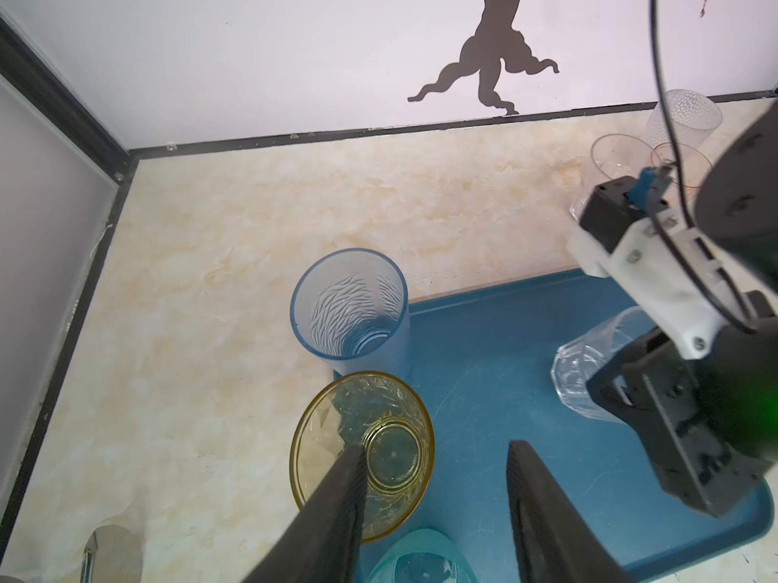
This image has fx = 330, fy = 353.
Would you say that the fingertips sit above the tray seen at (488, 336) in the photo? No.
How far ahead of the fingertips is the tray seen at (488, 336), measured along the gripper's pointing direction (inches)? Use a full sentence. In the gripper's forward direction, the gap from the tips to the tray seen at (488, 336) measures 9.3 in.
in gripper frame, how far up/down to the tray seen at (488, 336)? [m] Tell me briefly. Move 0.133 m down.
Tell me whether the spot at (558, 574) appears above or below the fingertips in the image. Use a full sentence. In the image, the spot at (558, 574) is below the fingertips.
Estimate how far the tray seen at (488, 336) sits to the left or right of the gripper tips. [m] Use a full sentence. Measured sideways from the fingers, the position of the tray seen at (488, 336) is 0.065 m to the right.
